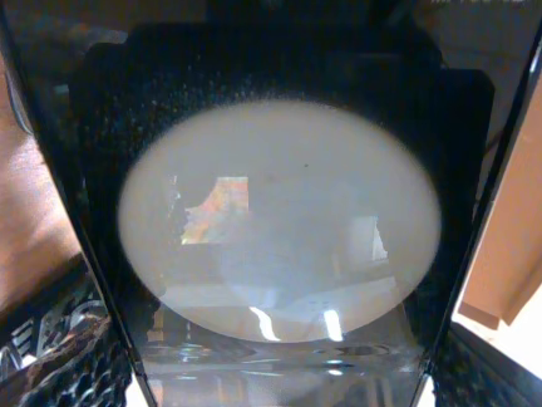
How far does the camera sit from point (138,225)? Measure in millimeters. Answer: 77 mm
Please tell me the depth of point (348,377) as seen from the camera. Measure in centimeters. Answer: 9.8 cm
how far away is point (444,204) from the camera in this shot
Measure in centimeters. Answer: 7.3 cm
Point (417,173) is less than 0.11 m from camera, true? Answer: yes
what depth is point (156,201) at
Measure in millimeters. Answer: 74 mm
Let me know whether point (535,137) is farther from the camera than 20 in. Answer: yes
